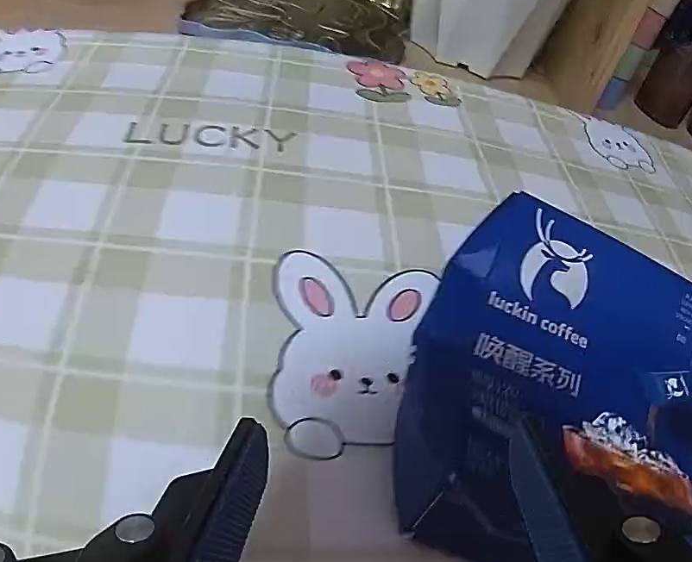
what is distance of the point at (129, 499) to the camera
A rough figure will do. About 6 inches.
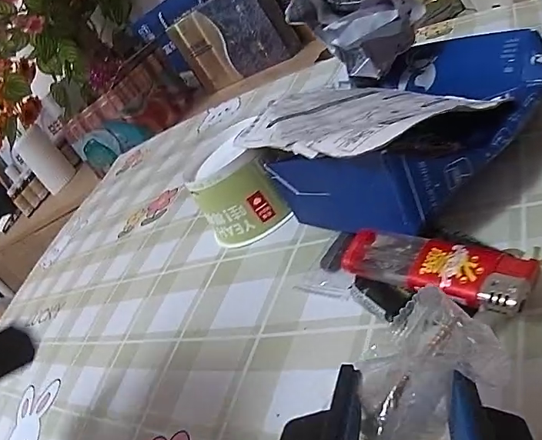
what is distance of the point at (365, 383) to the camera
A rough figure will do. About 5 inches.
